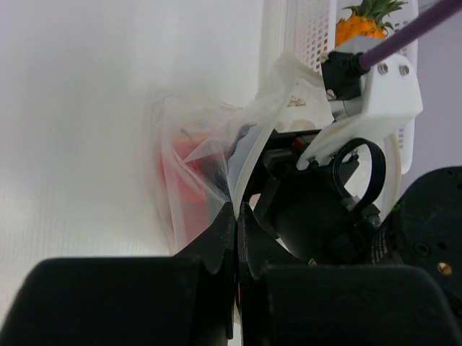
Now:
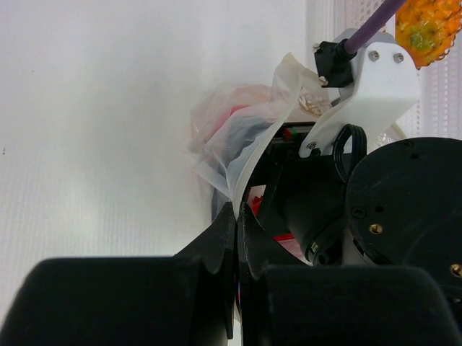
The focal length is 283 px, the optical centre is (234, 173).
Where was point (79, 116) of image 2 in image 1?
[36, 101]
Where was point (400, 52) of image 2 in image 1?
moved
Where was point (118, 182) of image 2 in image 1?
[74, 171]
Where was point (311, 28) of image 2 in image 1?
[265, 41]
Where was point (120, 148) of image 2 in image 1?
[77, 136]
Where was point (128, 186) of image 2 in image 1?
[84, 175]
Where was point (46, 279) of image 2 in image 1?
on the gripper
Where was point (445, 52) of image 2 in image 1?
hidden
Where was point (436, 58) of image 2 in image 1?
hidden
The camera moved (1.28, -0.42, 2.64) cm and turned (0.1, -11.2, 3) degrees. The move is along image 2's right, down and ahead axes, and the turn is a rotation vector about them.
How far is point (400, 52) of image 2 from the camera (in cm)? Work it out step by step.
In image 1: it moved, so can't triangulate
Estimated depth ~ 15.1 cm
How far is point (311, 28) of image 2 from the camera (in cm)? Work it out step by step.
In image 1: (265, 41)
Lens distortion: small
With the camera's turn undone = (265, 41) rotated by (-0.1, 11.2, -3) degrees = (316, 33)
Disparity in x = 316 - 311 = 5 px, too small to triangulate
Estimated depth ~ 39.7 cm
